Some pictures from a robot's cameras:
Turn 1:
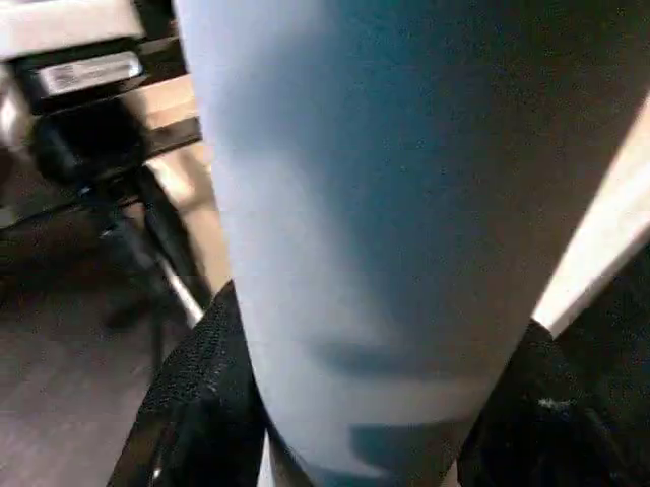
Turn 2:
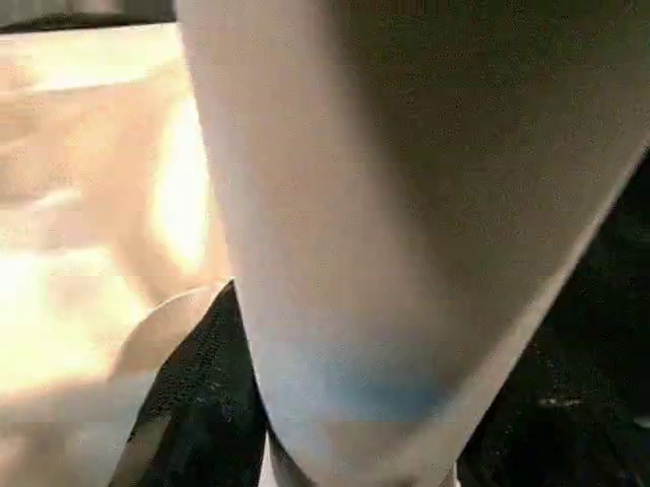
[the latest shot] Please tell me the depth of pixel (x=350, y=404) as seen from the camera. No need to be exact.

64 mm

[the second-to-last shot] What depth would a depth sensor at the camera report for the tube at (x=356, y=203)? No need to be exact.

44 mm

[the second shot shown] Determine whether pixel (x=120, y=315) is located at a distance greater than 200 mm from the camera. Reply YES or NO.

NO

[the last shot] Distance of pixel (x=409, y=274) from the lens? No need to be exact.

49 mm

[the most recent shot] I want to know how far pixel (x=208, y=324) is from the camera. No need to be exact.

77 mm

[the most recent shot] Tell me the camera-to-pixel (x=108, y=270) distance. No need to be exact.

177 mm

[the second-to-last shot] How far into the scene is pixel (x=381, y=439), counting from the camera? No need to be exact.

67 mm

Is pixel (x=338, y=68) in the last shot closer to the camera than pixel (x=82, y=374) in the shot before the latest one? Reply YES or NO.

YES

